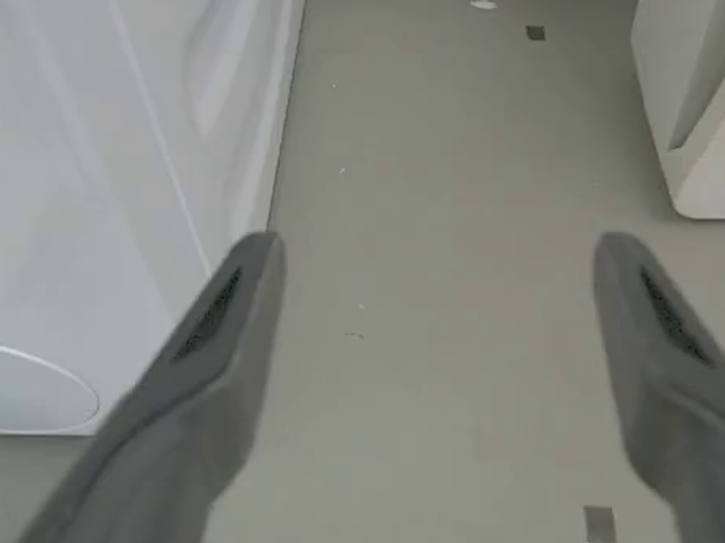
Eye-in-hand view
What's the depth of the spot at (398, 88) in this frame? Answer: 68.4 cm
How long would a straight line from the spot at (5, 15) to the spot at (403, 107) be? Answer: 46.8 cm
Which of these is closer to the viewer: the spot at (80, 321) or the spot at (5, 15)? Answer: the spot at (5, 15)
